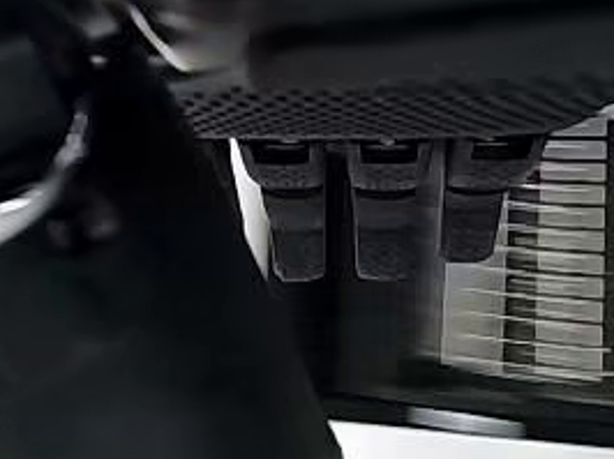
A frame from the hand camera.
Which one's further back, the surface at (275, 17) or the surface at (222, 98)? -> the surface at (222, 98)
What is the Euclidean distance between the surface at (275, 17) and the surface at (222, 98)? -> approximately 2.3 centimeters
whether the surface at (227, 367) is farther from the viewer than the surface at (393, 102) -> no
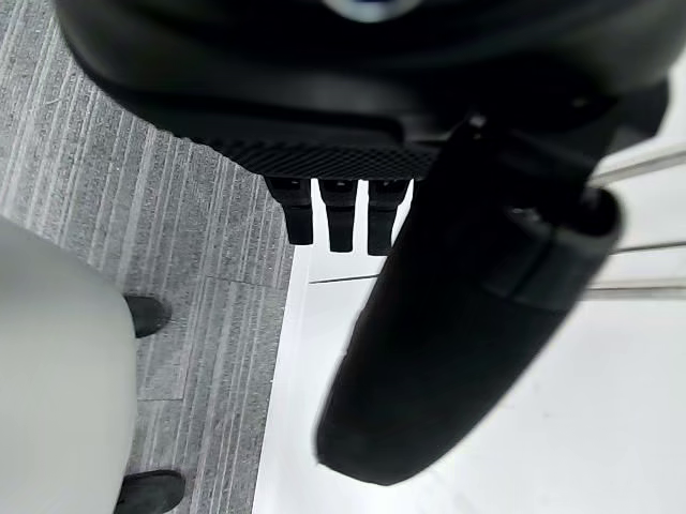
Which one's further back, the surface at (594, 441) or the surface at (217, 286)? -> the surface at (217, 286)
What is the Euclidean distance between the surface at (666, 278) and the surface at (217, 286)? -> approximately 61.3 centimeters
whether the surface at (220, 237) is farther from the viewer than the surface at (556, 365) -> yes
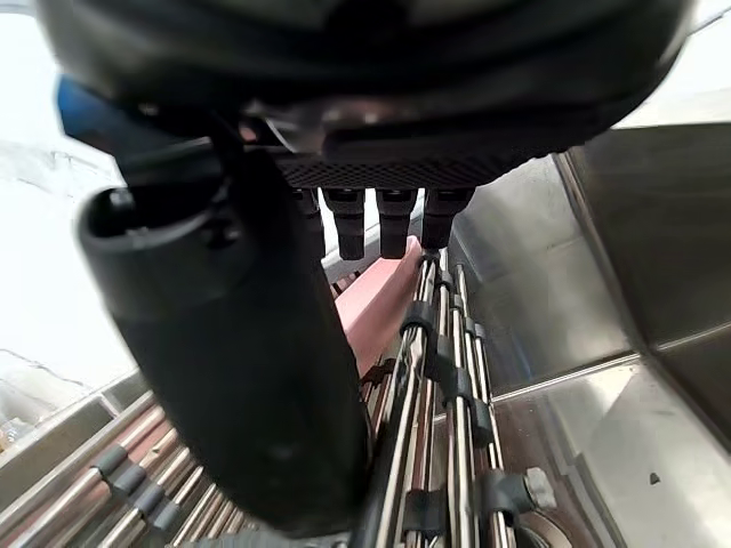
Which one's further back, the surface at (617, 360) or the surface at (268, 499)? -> the surface at (617, 360)
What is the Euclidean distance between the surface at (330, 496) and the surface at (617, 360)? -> approximately 38.4 centimeters
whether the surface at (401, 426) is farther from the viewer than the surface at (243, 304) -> yes
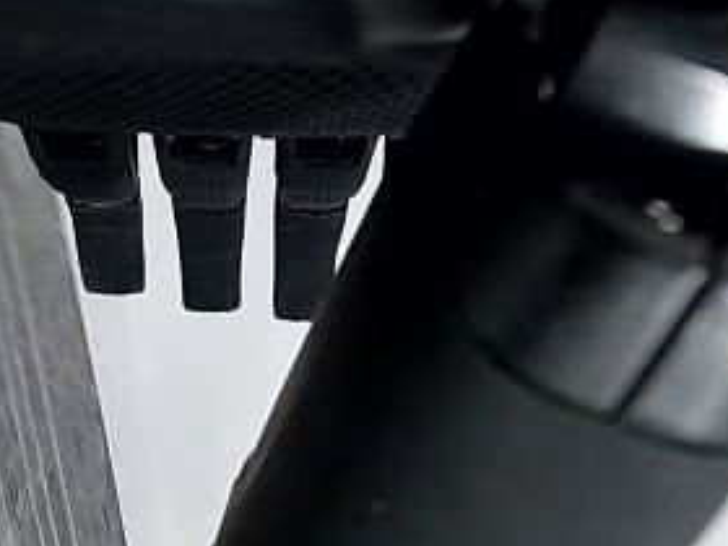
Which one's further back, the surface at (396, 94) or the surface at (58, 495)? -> the surface at (58, 495)
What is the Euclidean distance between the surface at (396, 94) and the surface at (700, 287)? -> approximately 4.0 centimeters
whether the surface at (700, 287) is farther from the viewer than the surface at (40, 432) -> no
